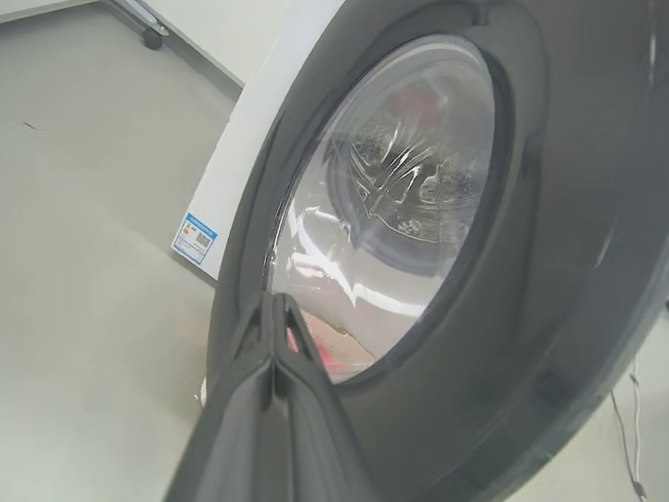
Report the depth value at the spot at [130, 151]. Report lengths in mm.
722
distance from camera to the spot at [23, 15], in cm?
71.5
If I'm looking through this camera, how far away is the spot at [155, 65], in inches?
36.5
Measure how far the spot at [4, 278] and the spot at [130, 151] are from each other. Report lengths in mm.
366
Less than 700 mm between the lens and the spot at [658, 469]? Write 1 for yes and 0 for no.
0
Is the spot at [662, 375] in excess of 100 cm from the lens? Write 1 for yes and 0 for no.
1
